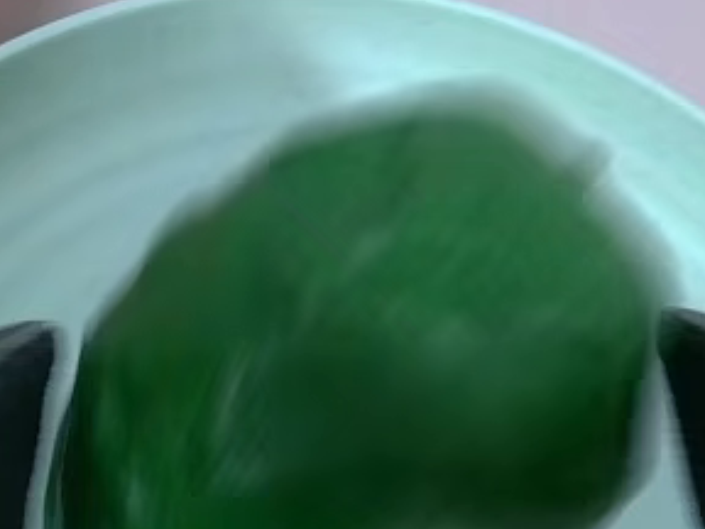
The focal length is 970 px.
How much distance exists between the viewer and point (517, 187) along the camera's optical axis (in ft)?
0.305

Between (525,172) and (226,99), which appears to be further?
(226,99)

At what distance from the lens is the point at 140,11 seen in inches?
5.95

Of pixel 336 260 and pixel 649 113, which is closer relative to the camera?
pixel 336 260

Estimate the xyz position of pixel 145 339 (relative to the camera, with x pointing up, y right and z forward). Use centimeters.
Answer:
(-0.7, -1.9, 8.6)

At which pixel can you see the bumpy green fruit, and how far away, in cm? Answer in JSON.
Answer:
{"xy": [356, 402], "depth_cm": 8.0}

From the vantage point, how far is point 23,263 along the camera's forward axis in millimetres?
133

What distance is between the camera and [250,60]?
161 millimetres

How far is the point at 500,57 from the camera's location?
0.175 m

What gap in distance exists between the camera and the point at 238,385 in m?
0.080

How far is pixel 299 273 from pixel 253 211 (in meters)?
0.010

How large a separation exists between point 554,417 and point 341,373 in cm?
2.0

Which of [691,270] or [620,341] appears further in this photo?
[691,270]

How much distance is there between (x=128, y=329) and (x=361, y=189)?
2.5cm

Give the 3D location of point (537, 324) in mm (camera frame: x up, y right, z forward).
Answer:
(-5, 16, 86)

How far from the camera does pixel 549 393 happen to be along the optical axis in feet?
0.282

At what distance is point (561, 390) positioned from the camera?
8.7cm
